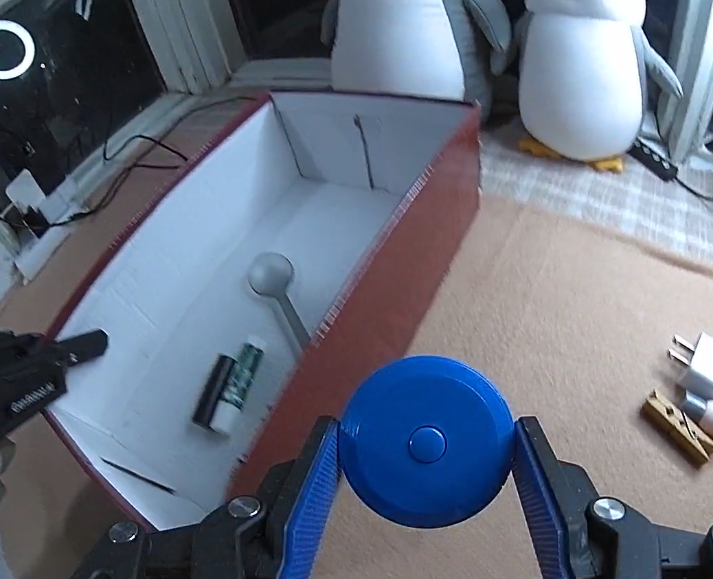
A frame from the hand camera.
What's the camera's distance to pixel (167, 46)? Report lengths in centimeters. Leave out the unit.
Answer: 59.8
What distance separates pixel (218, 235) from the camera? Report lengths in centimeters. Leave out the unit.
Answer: 35.7
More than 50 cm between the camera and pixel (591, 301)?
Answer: no
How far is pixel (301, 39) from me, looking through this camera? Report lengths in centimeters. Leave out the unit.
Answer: 59.2
